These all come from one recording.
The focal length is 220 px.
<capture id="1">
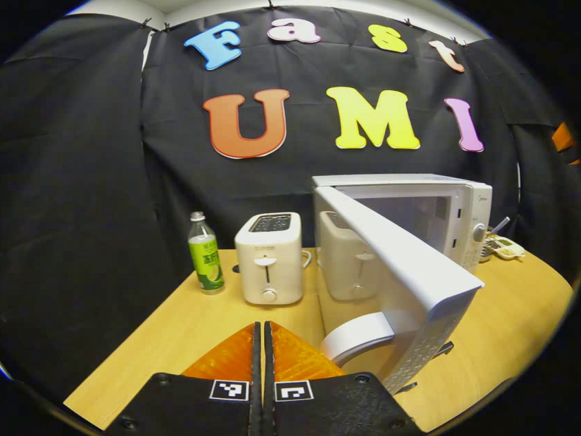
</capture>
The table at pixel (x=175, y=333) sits 0.30 m from the camera.
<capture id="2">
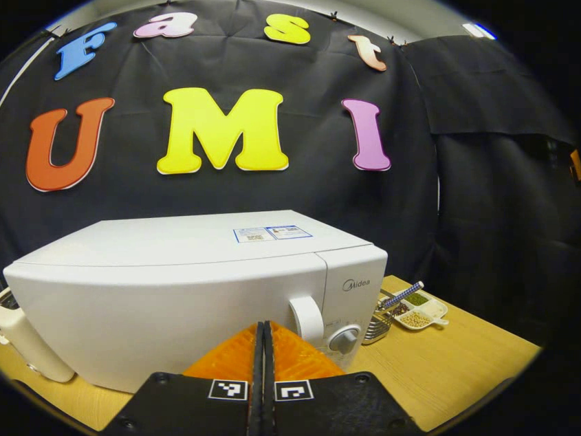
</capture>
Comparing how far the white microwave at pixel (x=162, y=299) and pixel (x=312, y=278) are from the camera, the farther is pixel (x=312, y=278).
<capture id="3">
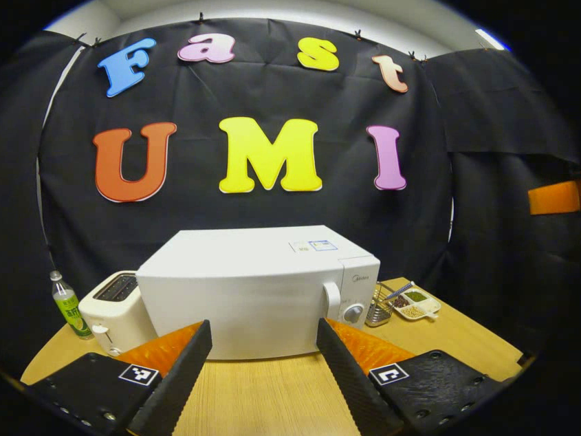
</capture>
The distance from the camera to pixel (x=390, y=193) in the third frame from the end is 0.37 m.
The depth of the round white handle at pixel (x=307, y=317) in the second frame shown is 0.15 m.
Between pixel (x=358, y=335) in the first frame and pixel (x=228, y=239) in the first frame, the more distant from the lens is pixel (x=228, y=239) in the first frame.
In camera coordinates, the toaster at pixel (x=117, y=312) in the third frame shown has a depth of 0.25 m.
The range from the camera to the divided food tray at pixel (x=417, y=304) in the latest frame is 0.50 m.
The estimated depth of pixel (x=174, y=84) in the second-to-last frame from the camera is 0.44 m.
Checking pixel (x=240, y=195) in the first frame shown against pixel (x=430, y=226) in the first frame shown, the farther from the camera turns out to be pixel (x=240, y=195) in the first frame shown.
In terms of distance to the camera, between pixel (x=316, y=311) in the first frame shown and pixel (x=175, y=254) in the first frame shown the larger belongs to pixel (x=175, y=254) in the first frame shown.
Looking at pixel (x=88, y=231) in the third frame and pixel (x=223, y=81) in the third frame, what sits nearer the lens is pixel (x=88, y=231) in the third frame.
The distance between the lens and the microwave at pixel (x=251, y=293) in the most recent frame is 0.30 m.
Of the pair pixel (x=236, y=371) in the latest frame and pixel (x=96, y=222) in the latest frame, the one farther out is pixel (x=96, y=222) in the latest frame.
